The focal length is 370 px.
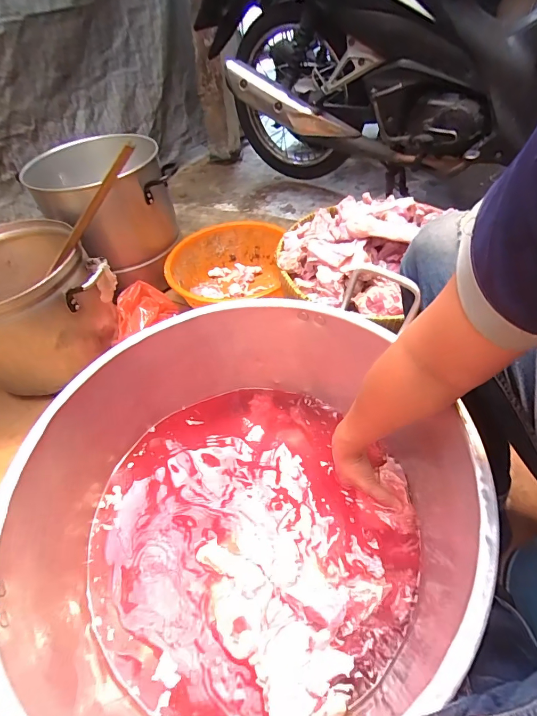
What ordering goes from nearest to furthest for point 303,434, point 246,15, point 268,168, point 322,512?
point 322,512 → point 303,434 → point 246,15 → point 268,168

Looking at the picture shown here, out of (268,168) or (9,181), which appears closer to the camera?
(9,181)

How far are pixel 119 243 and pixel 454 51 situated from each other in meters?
1.045

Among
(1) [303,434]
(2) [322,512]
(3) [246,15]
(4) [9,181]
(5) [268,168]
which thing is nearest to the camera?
(2) [322,512]

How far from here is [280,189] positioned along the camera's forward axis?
1650mm

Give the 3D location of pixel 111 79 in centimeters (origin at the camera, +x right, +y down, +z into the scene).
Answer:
(-61.1, -108.0, 144.1)

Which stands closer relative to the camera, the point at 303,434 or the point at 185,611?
the point at 185,611

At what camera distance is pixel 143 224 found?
984 mm

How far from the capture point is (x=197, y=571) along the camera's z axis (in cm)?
50.8

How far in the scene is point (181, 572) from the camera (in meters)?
0.508

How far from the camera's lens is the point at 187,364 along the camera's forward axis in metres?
0.630

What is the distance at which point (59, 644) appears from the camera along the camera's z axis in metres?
0.382

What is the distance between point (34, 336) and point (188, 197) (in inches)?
43.50

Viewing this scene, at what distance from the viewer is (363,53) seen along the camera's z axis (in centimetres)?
110.4

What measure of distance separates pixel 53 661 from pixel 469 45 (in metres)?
1.506

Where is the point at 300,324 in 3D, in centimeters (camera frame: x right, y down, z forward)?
(5.1, -5.3, 58.3)

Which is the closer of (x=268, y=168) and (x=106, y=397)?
(x=106, y=397)

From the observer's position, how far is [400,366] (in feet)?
1.218

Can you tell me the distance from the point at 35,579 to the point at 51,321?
508mm

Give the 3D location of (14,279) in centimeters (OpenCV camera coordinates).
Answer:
(-67.9, -20.9, 99.2)

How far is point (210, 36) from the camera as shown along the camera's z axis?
4.998 feet

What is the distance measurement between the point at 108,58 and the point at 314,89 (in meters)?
0.861

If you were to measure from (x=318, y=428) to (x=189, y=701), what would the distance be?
0.399 metres
